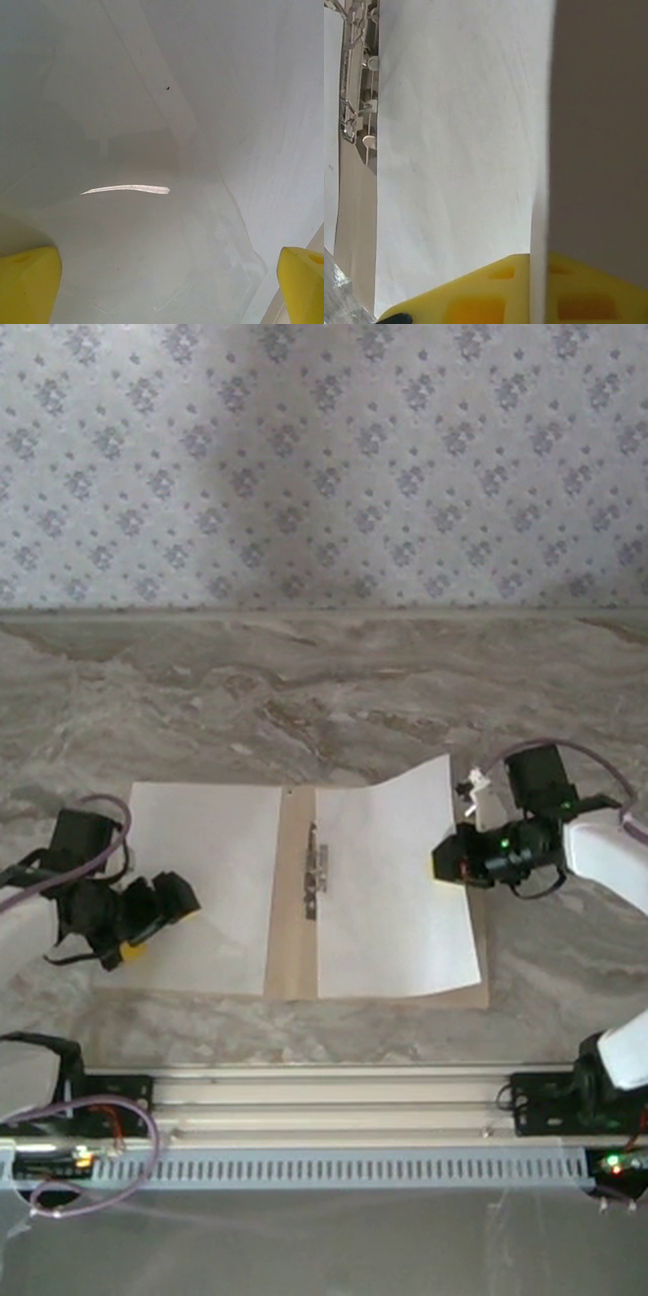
Prompt: Left or right: where is the sheet at (466, 86) relative to the jaws?
Response: left

Prompt: How far does the TCP still need to travel forward to reach the level of the sheet at (466, 86) (cm)?
Response: about 9.3 centimetres

